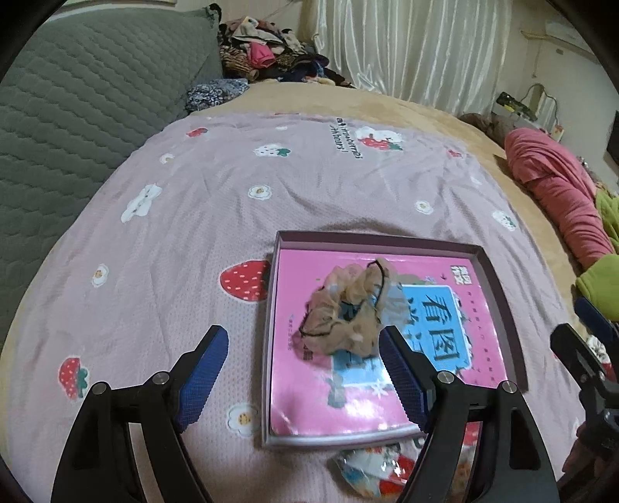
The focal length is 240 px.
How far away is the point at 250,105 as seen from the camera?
729mm

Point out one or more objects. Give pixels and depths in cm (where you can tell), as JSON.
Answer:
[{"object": "grey quilted headboard", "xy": [77, 97]}, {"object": "crumpled beige sheer stocking", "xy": [348, 310], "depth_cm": 21.4}, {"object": "colourful snack packet", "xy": [371, 472]}, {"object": "shallow purple box", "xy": [496, 287], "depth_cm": 25.9}, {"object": "pink book", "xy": [310, 395], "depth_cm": 19.9}, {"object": "strawberry-print bedsheet", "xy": [232, 201], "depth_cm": 34.1}]

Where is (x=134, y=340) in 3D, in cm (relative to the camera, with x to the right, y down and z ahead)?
(-18.9, 8.3, 20.3)

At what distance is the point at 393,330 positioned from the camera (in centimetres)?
10.9

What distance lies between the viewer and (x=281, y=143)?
0.467 metres

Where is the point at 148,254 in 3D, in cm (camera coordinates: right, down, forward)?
(-21.3, -1.5, 27.4)

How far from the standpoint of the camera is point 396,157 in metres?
0.480

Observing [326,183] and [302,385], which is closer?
[302,385]

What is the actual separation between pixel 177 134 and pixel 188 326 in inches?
21.17

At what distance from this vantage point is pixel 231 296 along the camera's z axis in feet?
0.843

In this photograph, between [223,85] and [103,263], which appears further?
[223,85]

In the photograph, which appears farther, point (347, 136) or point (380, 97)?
point (380, 97)

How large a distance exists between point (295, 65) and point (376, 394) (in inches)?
69.07

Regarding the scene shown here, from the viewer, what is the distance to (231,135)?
1.606ft

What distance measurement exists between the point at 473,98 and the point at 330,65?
1725 millimetres

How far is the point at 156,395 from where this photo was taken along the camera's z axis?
6.1 centimetres

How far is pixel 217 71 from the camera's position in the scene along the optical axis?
3.144 ft

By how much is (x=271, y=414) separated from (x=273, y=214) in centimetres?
25.4
